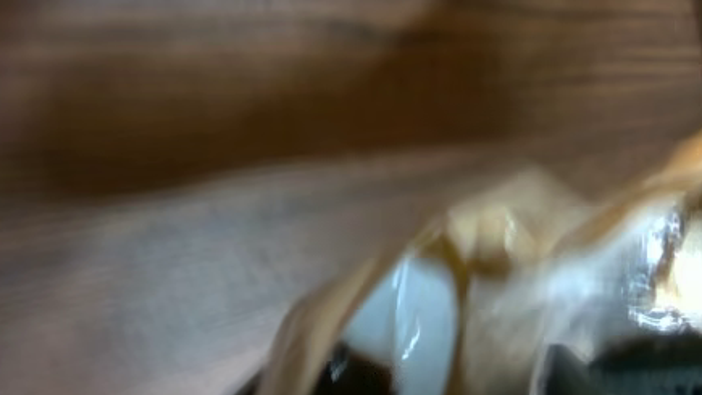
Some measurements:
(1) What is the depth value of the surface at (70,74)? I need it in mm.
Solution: 163
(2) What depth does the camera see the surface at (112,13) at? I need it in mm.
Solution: 160
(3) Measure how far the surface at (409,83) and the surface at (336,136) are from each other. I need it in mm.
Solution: 36
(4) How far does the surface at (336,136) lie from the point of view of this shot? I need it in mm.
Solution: 204
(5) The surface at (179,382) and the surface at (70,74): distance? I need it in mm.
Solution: 127
